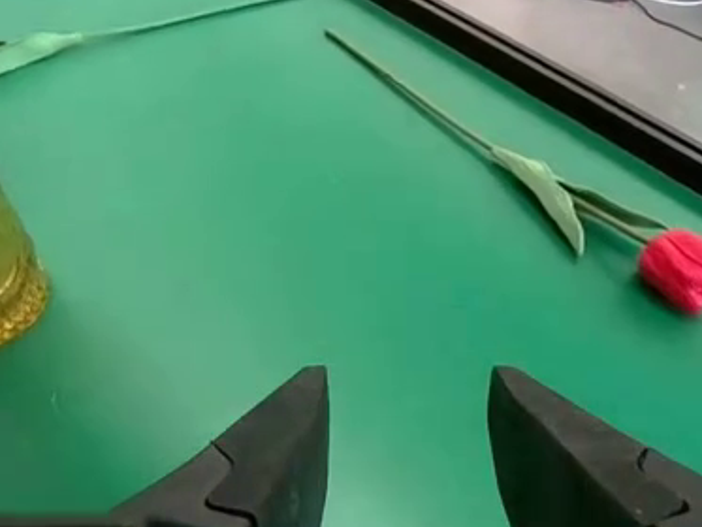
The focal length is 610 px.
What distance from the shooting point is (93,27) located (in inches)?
18.93

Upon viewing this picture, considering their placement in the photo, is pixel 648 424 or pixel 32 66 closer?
pixel 648 424

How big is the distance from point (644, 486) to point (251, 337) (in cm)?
25.4

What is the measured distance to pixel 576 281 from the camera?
1.099 ft

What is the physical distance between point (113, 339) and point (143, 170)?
0.124 metres

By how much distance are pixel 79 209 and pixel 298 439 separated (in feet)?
1.057

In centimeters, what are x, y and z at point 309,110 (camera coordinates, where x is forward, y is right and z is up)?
(42.4, -2.8, 10.5)

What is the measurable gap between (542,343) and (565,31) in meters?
2.254

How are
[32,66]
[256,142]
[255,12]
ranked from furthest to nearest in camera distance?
[255,12]
[32,66]
[256,142]

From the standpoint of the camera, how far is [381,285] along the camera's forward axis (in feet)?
1.075

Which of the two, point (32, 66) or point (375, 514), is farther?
point (32, 66)

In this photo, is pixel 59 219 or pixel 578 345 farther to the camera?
pixel 59 219

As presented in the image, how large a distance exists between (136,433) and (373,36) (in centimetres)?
35.4

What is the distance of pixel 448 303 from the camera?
0.322m

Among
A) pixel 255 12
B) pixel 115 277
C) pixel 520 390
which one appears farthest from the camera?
pixel 255 12

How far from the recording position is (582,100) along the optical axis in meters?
0.421

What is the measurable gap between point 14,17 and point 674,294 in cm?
51.0

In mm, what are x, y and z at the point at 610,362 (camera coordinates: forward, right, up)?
(302, 130, -50)

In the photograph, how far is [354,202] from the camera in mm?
368

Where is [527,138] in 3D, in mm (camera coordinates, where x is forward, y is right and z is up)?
(413, 119, 84)

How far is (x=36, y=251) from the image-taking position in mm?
333

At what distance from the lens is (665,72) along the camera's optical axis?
2.105m

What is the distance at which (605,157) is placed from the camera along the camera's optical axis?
0.404m
